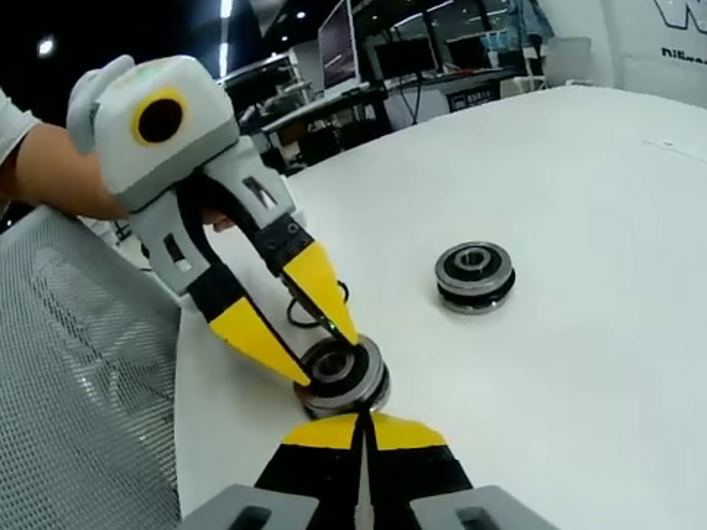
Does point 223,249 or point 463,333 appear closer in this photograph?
point 463,333

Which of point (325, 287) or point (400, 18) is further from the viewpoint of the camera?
point (400, 18)

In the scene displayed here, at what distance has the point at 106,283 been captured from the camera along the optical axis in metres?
0.216

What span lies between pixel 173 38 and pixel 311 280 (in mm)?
4460

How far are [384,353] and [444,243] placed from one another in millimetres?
98

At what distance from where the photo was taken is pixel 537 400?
0.097 meters

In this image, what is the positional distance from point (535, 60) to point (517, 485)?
102.51 inches

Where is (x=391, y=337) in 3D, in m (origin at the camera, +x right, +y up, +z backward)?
(0.019, -0.037, -0.155)

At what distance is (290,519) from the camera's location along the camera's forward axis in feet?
0.161

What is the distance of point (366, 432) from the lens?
10.0 centimetres

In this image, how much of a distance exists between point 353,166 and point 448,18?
4.000m

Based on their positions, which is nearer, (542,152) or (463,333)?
(463,333)

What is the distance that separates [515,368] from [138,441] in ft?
0.723

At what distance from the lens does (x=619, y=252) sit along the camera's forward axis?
136 mm

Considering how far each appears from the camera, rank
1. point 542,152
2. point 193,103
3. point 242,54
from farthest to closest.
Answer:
point 242,54 → point 542,152 → point 193,103

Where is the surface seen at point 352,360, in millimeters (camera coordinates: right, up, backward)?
(-1, -40, -125)

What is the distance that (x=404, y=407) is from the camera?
0.118m

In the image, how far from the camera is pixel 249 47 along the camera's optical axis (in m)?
3.784

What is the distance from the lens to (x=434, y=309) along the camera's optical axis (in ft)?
0.528

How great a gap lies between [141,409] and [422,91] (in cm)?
219.1

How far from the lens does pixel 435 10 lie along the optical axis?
2906mm

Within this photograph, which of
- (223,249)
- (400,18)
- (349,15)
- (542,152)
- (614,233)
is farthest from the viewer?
(400,18)

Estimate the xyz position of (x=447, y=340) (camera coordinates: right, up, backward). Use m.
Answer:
(0.045, -0.036, -0.140)
